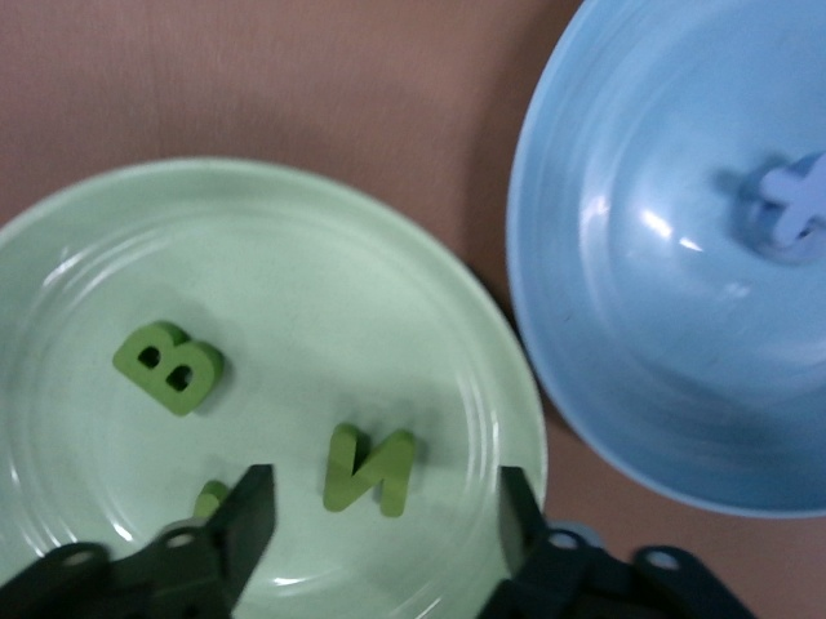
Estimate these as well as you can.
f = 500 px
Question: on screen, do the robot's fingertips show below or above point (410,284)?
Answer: below

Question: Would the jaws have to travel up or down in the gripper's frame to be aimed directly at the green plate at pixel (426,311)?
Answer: up

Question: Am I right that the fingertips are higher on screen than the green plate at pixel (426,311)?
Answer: no

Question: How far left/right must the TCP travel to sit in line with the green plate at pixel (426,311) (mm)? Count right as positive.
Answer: 13

